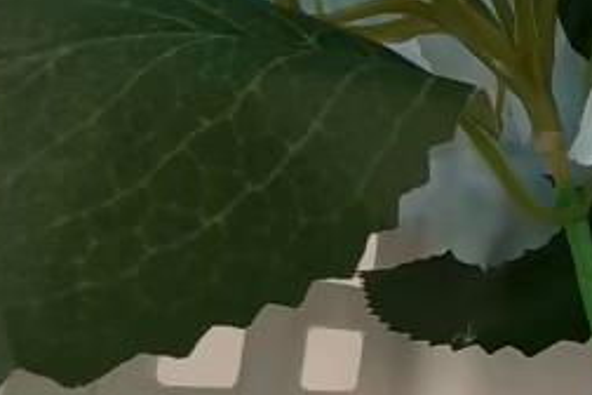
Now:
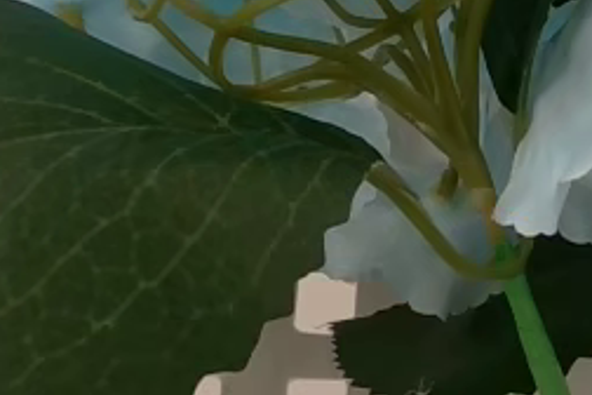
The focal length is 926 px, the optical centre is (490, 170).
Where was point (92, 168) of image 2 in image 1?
[192, 70]
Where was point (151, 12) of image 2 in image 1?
out of view
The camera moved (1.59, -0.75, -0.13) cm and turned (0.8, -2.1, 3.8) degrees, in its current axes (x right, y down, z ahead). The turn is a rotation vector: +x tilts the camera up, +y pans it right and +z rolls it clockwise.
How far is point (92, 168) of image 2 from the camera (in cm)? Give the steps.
Same point in image 1: (192, 70)
Lens distortion: small
Corrected for the turn = (192, 70) rotated by (-0.8, 2.1, -3.8) degrees = (224, 103)
Disparity in x = 224 - 92 = 132 px
Pixels from centre = 224 - 490 = -266 px
Depth = (focal length * move right - pixels from centre * move ahead) / disparity = (926 * 1.59 - (-266) * (-0.13)) / 132 = (1472.34 - 34.58) / 132 = 1437.76 / 132 = 10.9 cm
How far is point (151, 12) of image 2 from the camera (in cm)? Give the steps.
Same point in image 1: out of view, so can't triangulate
Depth by eye: about 13.1 cm
